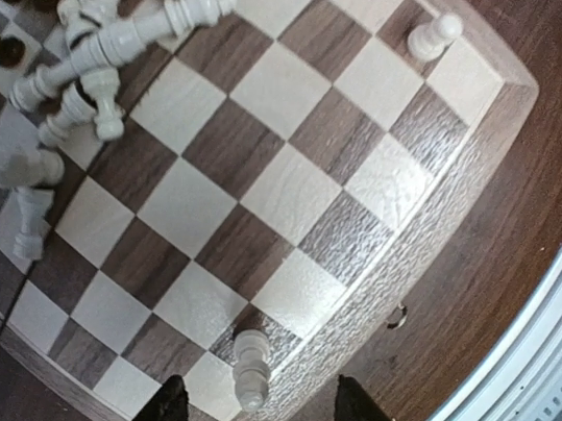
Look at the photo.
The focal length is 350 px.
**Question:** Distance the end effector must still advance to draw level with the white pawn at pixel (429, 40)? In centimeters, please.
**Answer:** 7.7cm

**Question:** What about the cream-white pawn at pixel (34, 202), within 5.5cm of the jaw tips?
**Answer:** No

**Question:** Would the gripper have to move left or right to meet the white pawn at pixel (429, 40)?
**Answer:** Right

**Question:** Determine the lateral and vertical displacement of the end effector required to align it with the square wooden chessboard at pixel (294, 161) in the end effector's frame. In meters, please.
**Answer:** 0.012m to the right, then 0.049m up

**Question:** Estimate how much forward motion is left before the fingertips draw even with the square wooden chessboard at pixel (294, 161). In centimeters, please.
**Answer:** 7.1cm

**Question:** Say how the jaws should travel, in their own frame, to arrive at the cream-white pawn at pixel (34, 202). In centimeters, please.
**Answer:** 9.3cm to the left, then 3.9cm up, then 5.1cm forward

